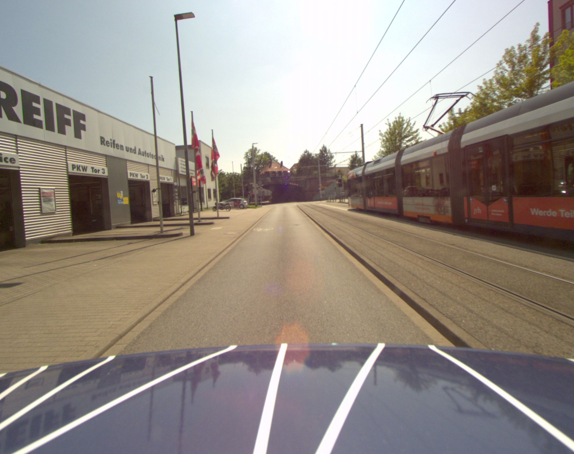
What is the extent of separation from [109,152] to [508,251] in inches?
734

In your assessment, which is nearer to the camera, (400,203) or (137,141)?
(400,203)

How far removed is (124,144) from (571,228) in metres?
20.5

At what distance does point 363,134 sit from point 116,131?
2745 centimetres

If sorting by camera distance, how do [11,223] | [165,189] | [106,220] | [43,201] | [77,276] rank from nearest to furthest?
[77,276]
[11,223]
[43,201]
[106,220]
[165,189]

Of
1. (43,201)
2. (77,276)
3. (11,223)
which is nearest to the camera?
(77,276)

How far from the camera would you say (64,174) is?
12899mm

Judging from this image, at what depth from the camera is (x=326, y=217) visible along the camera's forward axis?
62.4ft

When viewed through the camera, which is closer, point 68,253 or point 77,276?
point 77,276

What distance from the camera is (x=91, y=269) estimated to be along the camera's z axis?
295 inches

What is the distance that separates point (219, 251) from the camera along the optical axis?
30.1 feet

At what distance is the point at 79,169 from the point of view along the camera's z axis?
45.1ft

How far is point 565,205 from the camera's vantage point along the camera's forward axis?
539cm

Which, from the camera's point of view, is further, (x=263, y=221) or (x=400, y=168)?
(x=263, y=221)

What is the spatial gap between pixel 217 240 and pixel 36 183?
7.77 metres

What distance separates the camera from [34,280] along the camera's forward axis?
21.4 ft

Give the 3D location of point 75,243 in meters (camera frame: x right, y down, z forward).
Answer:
(-8.60, 0.64, 11.69)

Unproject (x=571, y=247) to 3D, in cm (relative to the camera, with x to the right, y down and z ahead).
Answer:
(526, 36, 541)

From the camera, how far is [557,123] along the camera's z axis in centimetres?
534

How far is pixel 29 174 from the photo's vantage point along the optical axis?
11.1m

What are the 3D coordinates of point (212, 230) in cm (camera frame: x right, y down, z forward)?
(-386, 15, 1487)

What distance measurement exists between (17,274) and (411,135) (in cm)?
4029

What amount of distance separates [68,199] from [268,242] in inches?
387
